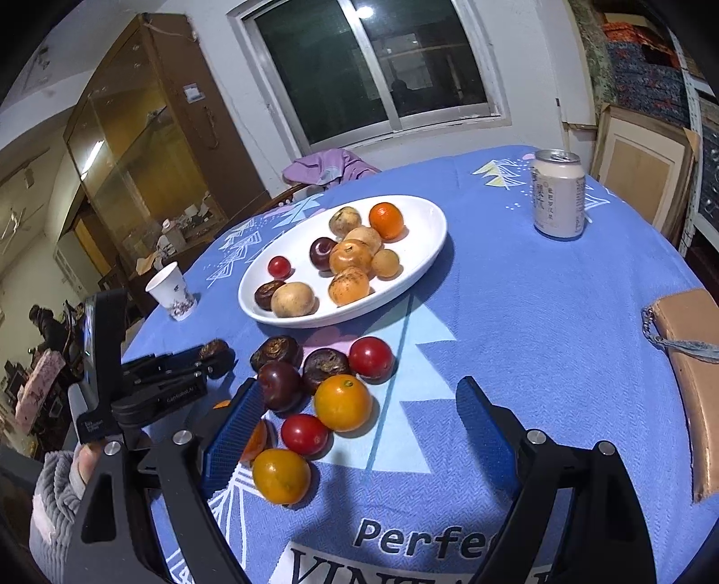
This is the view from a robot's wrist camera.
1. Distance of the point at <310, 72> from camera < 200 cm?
yep
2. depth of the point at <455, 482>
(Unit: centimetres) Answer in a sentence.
From the lens, the point at <455, 482> is about 12.7 cm away.
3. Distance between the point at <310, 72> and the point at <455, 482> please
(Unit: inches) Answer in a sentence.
The segment joining the point at <310, 72> and the point at <455, 482> has a length of 67.2 in.
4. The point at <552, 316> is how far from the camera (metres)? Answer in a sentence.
The point at <552, 316> is at a depth of 0.182 m.
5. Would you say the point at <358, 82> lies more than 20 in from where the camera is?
yep
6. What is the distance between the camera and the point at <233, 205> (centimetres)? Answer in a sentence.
The range from the camera to the point at <233, 205> is 121.4 cm.
